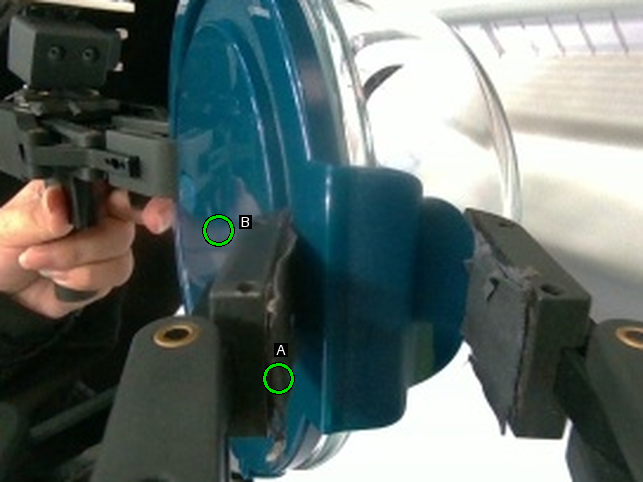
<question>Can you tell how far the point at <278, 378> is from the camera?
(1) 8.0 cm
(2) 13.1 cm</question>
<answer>1</answer>
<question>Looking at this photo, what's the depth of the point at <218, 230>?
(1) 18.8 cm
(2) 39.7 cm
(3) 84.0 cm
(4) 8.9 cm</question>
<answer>1</answer>
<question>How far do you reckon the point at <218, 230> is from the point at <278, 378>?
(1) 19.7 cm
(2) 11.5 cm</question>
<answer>2</answer>
